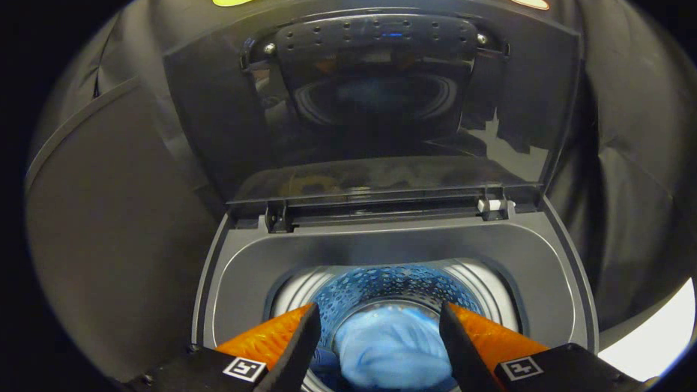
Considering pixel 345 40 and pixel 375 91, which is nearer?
pixel 345 40

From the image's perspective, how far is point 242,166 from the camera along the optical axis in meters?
0.225

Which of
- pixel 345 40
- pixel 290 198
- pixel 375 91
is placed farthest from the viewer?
pixel 290 198

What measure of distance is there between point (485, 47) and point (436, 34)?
0.120 ft

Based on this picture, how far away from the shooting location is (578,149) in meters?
0.560

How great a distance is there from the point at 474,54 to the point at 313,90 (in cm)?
12.3

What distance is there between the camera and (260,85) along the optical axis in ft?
0.554

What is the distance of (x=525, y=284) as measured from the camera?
0.591ft

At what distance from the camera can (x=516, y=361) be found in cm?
5.2

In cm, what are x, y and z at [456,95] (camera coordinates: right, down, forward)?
(7.8, -9.0, 15.9)

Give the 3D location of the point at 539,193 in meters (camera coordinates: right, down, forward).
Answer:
(0.197, -0.008, 0.199)

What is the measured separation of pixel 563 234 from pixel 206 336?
355 mm

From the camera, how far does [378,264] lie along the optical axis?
263 millimetres

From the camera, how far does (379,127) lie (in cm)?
19.3

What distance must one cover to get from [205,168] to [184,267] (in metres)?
0.126

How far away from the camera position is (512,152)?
0.182 metres

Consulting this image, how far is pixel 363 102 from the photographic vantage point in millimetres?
178

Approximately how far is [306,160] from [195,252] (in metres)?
0.182

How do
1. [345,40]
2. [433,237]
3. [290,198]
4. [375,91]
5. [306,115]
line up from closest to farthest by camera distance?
[345,40]
[375,91]
[306,115]
[433,237]
[290,198]

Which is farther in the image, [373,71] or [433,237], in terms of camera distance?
[433,237]

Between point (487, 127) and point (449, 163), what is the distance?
52 millimetres

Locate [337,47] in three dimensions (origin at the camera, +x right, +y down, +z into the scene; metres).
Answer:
(-0.012, -0.120, 0.143)

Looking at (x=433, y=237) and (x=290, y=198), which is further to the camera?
(x=290, y=198)
